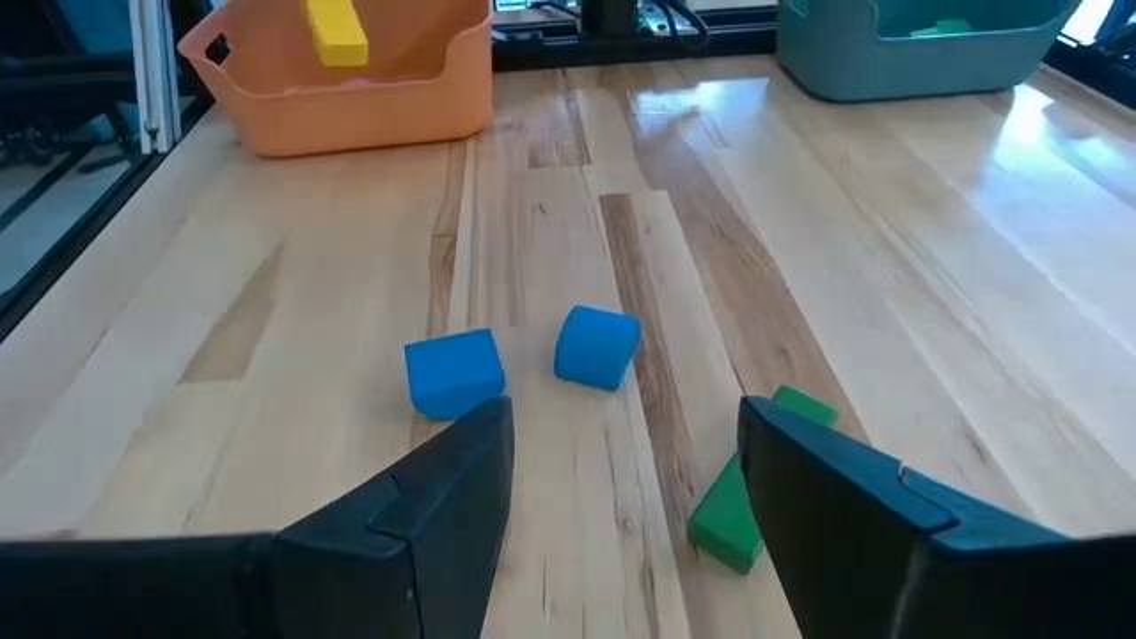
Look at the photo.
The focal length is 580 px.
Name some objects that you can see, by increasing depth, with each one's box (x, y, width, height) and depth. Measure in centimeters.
green block: [687, 385, 151, 190]; 19.4 cm
blue cube: [405, 328, 101, 93]; 23.5 cm
blue cube: [554, 305, 87, 85]; 25.3 cm
yellow block: [305, 0, 64, 67]; 30.4 cm
teal plastic basket: [777, 0, 302, 101]; 42.3 cm
orange plastic basket: [179, 0, 313, 156]; 49.9 cm
green block: [935, 18, 38, 16]; 50.7 cm

